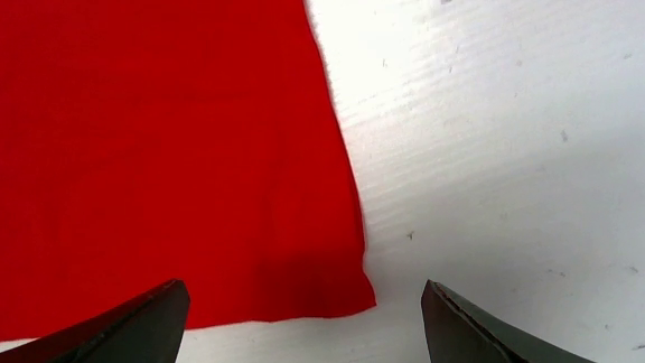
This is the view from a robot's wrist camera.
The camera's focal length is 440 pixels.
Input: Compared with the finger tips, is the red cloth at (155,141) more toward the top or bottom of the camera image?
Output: Top.
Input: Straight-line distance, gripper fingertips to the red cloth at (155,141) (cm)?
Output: Roughly 11.4 cm.
